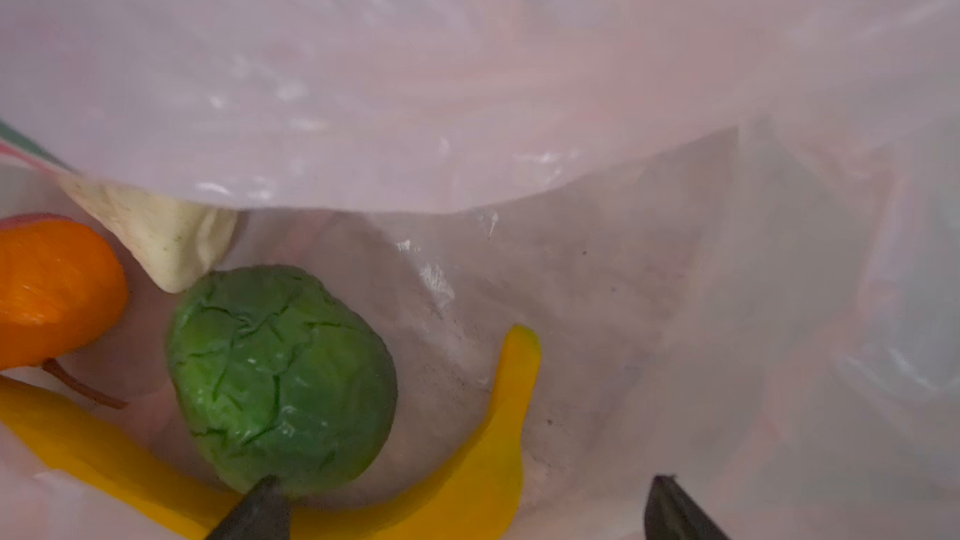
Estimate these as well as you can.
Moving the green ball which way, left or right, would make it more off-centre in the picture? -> Left
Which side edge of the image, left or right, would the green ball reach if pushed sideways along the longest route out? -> Right
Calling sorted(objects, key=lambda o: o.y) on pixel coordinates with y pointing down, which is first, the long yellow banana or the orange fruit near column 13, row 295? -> The orange fruit
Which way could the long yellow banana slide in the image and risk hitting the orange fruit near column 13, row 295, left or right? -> Left
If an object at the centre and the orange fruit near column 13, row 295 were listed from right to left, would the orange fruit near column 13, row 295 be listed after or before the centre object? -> After
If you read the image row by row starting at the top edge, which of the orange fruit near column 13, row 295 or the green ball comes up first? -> The orange fruit
